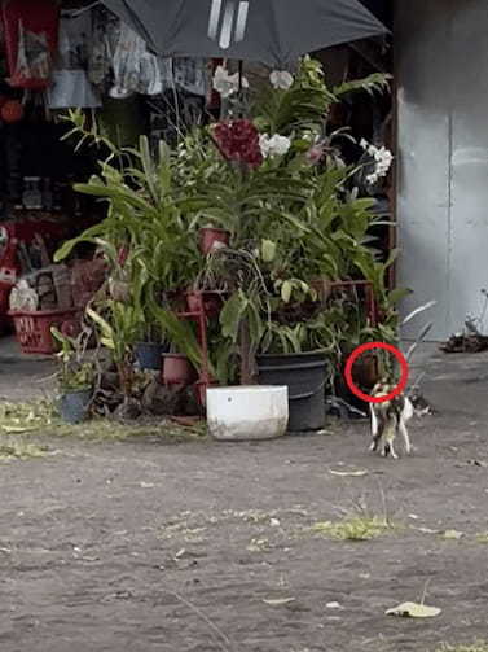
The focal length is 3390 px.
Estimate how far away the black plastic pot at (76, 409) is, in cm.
1771.9
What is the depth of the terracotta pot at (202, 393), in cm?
1725.0
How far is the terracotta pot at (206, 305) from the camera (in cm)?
1707.8
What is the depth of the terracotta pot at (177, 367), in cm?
1745.3
